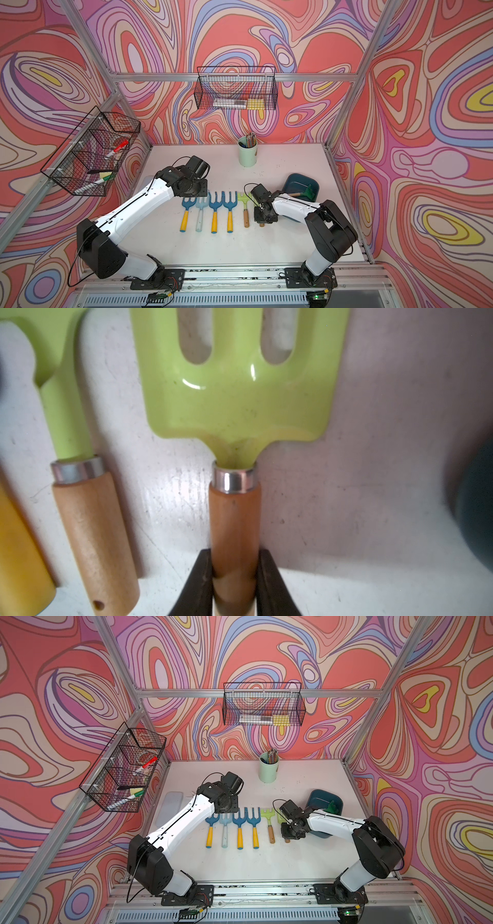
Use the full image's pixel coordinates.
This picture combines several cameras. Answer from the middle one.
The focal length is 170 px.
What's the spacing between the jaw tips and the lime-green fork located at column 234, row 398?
79 millimetres
